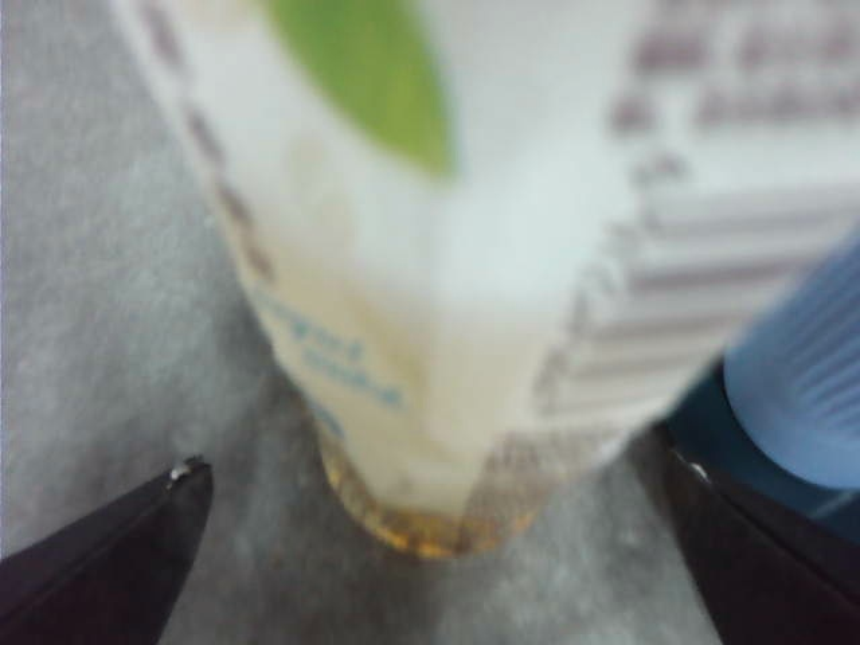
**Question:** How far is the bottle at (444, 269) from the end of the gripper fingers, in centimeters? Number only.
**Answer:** 8

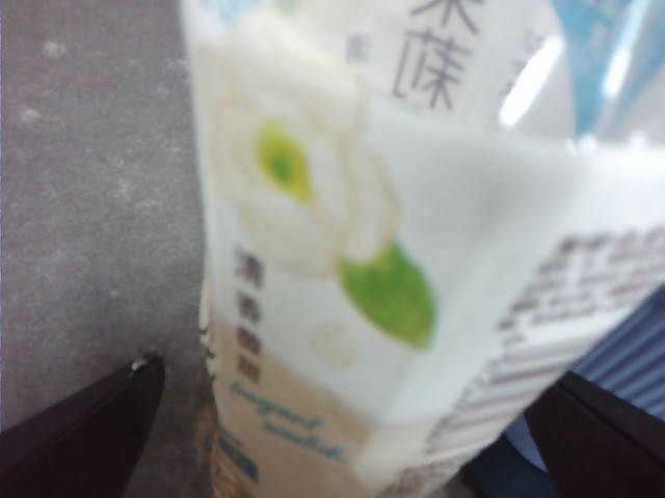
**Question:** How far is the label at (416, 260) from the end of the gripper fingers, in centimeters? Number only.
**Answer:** 5

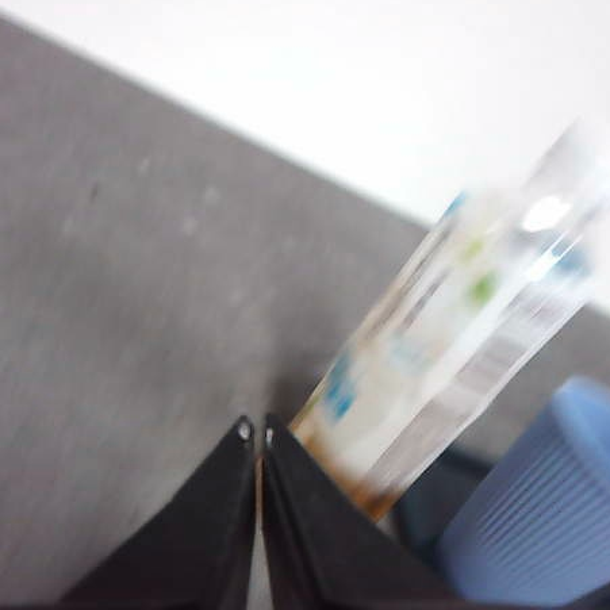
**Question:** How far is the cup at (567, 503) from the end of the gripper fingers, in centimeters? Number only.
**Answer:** 22

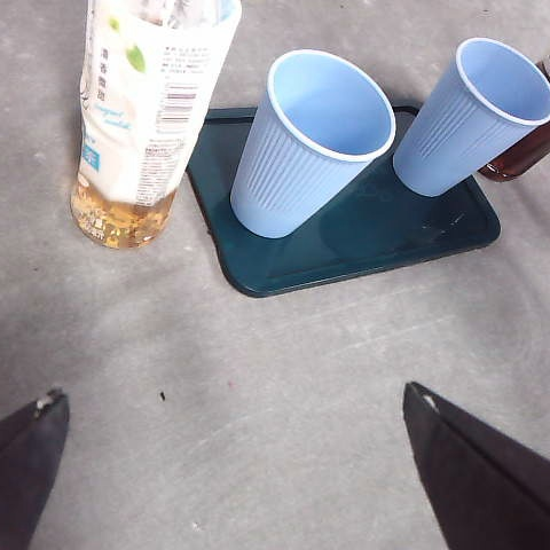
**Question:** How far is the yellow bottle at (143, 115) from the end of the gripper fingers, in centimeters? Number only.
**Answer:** 17

